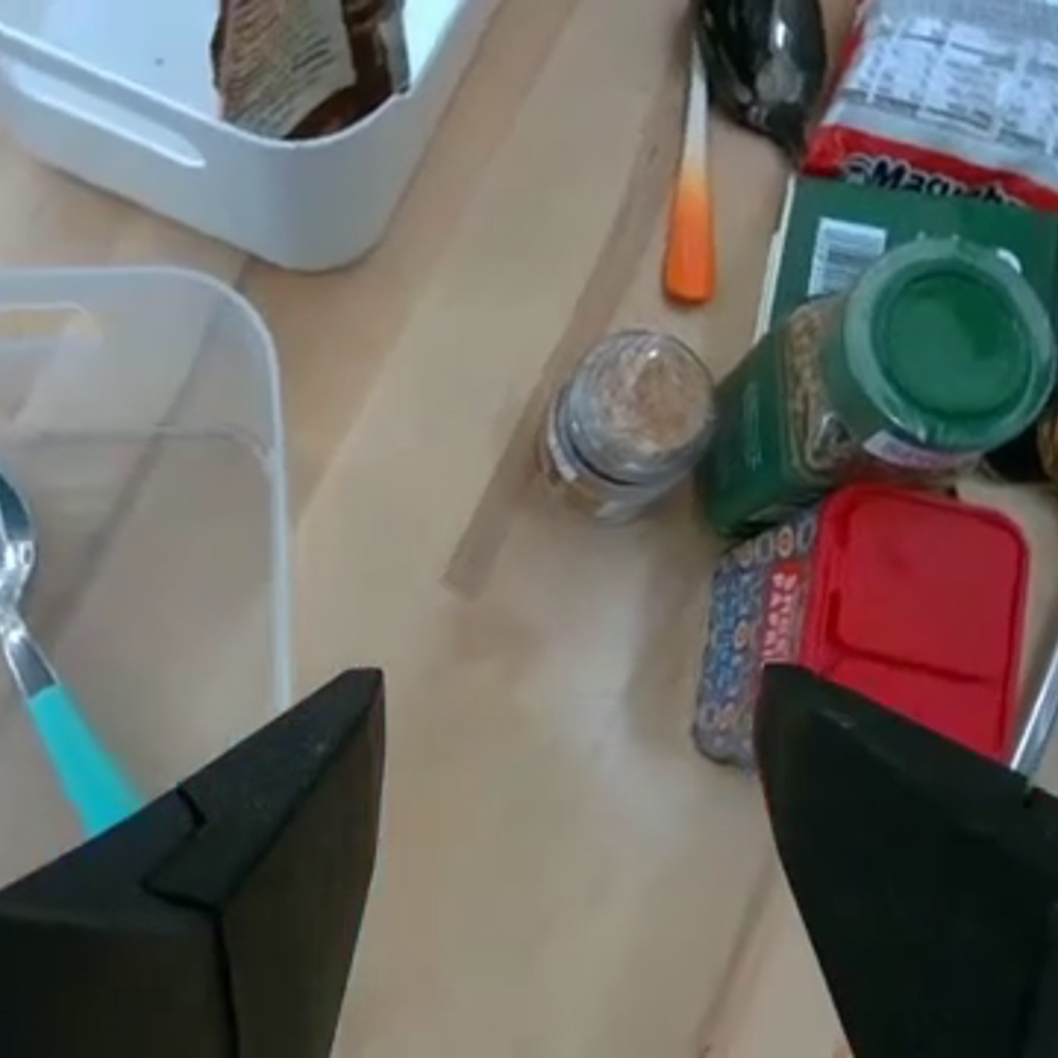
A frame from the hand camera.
[request] Need the green-lidded jar's length.
[reply] 9.0 cm.
[request] Would you mind estimating how wide the green-lidded jar is?
[reply] 4.3 cm.
[request] Find the distance between the green-lidded jar and the camera.
[reply] 18.4 cm.
